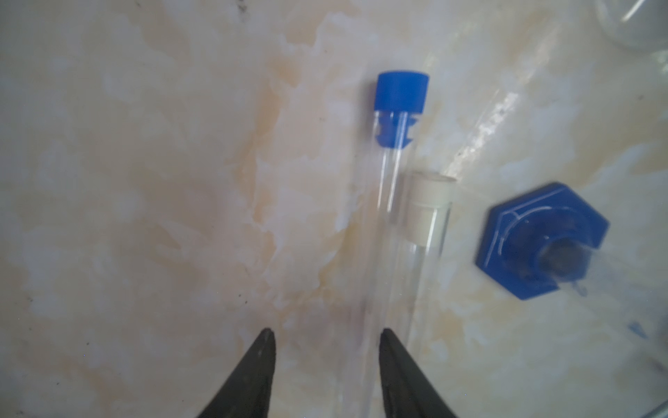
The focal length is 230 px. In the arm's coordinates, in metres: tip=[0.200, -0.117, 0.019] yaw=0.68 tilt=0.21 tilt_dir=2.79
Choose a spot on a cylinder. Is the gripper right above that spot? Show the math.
Cylinder: at (542, 242)
Spot straight below the gripper: (326, 314)
Gap right in the image ~ 0.076 m
Gap up in the image ~ 0.041 m
Image right, in the arm's axes = (cos(yaw), sin(yaw)) = (cos(0.68), sin(0.68)) = (0.778, 0.629)
Image up, in the arm's axes = (-sin(yaw), cos(yaw)) = (-0.629, 0.778)
Move = gap right * image right + gap up * image up = 0.076 * (0.778, 0.629) + 0.041 * (-0.629, 0.778) = (0.033, 0.080) m
Target = tip + move = (0.200, -0.117) + (0.033, 0.080) = (0.233, -0.037) m
Distance to move = sqrt(0.033**2 + 0.080**2) = 0.087 m
Lined up (within 0.02 m)? 0.087 >= 0.02, so no
